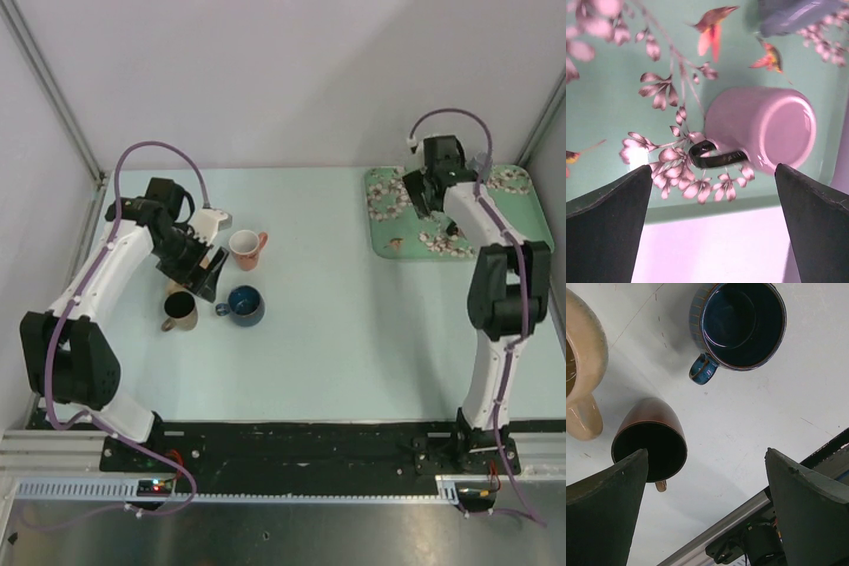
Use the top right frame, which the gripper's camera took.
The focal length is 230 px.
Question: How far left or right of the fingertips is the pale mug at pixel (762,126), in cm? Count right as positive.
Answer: +4.1

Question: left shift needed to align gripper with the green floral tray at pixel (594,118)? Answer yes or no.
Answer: yes

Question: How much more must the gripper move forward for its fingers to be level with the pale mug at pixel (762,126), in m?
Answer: 0.050

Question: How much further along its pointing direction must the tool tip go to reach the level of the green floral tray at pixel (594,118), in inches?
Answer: 2.8

